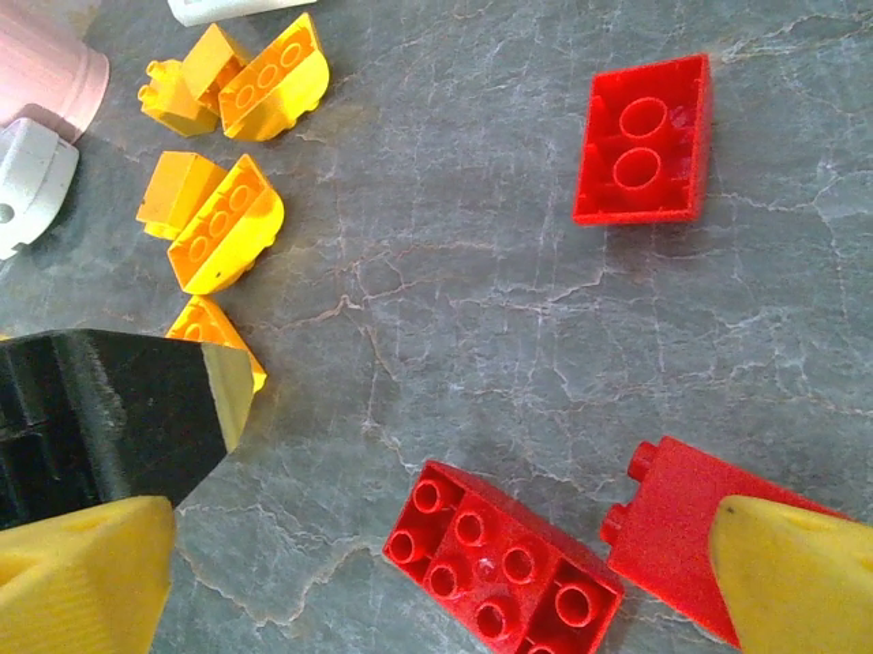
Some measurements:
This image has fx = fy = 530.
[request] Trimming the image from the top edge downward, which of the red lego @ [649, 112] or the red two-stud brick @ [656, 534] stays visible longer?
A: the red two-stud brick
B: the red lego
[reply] A: the red two-stud brick
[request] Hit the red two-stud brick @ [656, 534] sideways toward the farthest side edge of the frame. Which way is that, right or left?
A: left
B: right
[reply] A: left
